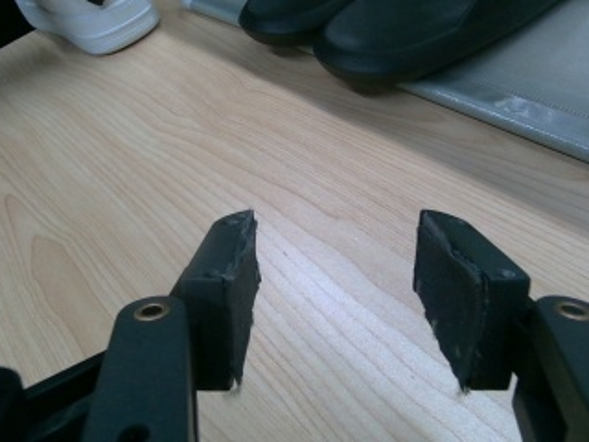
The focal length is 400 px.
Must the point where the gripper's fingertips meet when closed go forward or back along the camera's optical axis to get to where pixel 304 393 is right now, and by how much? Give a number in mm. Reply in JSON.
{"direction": "forward", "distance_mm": 53}

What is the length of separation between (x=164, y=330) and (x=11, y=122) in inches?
14.85

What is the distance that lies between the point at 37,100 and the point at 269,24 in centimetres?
23.0

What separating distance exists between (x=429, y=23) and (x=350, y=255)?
152 mm

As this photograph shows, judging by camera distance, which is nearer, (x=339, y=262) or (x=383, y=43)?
(x=339, y=262)

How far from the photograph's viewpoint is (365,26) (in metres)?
0.251

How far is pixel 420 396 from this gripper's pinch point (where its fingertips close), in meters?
0.083

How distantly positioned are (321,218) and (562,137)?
134 mm

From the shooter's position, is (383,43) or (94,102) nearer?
(383,43)

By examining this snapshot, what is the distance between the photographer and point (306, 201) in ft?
0.742

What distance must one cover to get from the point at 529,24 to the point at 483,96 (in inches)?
3.40

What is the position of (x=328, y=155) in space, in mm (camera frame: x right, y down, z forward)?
(21, -40, 244)

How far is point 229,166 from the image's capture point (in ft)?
0.845

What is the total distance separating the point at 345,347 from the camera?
0.173 metres

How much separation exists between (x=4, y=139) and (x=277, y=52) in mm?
238

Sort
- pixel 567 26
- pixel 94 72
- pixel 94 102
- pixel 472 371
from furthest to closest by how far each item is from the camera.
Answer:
1. pixel 94 72
2. pixel 94 102
3. pixel 567 26
4. pixel 472 371

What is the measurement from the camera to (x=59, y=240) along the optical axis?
25.1 cm

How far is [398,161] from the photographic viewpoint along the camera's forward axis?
22.9 centimetres

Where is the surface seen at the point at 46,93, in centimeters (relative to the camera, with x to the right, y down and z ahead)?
(-22.7, -11.7, 36.9)

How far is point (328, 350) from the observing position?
0.174 metres

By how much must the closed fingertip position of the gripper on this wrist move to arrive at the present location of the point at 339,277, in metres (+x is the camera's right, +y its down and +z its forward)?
(0.010, 0.019, 0.081)

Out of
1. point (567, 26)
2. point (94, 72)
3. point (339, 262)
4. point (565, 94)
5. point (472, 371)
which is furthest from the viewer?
point (94, 72)

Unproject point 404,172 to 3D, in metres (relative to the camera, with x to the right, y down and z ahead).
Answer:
(0.062, -0.027, 0.224)

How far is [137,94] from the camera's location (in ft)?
1.093

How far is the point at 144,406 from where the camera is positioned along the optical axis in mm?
52

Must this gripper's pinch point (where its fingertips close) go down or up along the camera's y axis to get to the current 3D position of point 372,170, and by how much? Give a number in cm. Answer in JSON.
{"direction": "up", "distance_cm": 3.8}

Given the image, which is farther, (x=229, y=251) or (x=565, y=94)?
(x=565, y=94)
